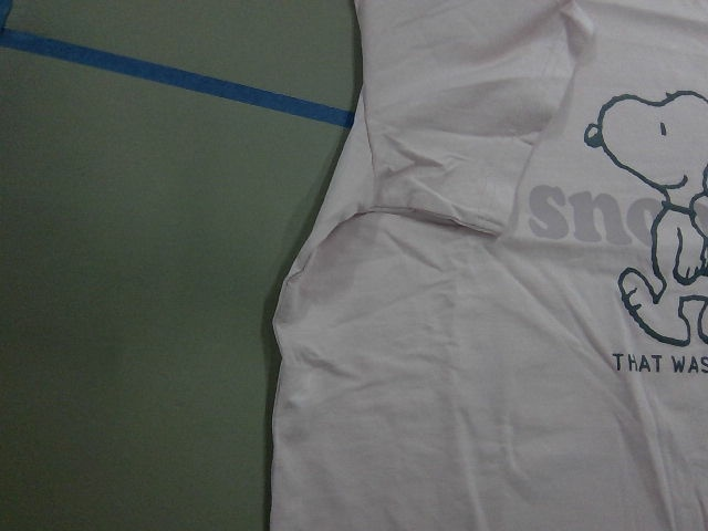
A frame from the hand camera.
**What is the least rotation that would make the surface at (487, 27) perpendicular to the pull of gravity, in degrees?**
1°

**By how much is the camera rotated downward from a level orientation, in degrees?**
75°

